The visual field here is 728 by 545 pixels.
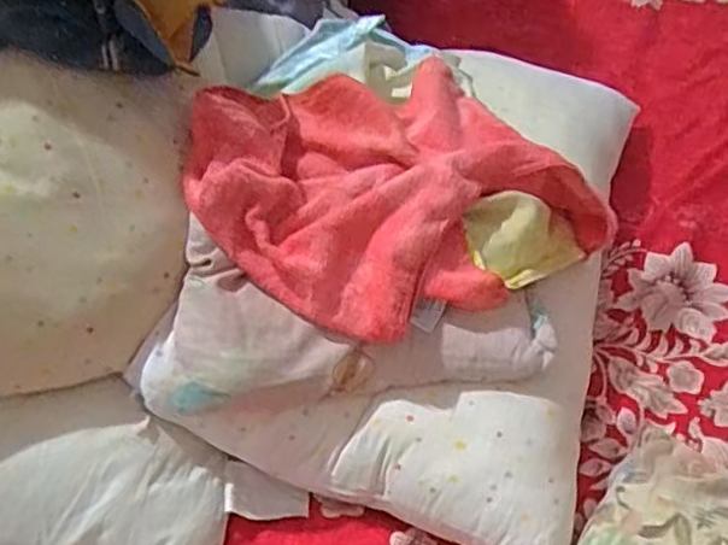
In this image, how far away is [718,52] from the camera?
1.11 m

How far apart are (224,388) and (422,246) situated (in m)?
0.20

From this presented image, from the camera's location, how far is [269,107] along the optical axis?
66.9 cm

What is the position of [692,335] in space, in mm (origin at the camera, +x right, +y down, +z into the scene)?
(337, 65, 767)

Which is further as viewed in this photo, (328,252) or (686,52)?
(686,52)

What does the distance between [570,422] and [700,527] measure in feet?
0.42

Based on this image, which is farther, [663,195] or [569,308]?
[663,195]

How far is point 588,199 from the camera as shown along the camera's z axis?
0.70 m

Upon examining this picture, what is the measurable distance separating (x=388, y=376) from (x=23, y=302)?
29.8 cm

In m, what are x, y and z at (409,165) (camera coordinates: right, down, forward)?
(0.039, -0.093, 0.651)

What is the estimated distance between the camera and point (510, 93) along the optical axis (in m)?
0.86

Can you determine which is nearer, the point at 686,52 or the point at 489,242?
the point at 489,242

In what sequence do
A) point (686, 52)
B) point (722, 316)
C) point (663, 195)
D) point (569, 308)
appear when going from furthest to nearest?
point (686, 52) > point (663, 195) > point (722, 316) > point (569, 308)

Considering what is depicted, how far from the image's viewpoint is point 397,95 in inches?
31.33

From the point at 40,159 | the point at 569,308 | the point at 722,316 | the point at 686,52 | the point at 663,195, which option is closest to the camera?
the point at 40,159

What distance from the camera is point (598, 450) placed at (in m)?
0.68

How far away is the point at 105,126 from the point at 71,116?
0.088ft

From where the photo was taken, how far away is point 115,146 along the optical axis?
0.62 m

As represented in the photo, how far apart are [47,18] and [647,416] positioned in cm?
62.9

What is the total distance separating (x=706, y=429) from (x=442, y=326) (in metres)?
0.28

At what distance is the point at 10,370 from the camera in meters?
0.60

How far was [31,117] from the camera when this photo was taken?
0.60 metres

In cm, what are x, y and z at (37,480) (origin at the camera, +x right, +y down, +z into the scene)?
(-26.5, 16.9, 60.6)
